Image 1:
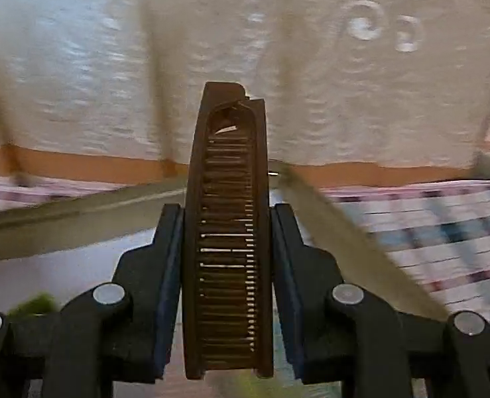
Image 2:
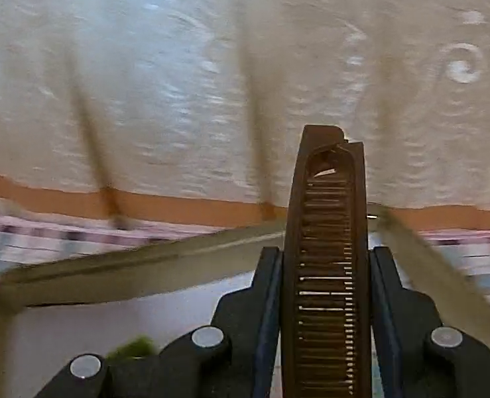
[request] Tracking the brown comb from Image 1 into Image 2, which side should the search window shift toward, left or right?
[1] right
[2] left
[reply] 1
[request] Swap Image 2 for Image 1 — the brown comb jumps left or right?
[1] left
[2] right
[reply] 1
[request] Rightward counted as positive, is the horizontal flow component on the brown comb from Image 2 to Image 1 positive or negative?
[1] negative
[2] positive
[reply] 1
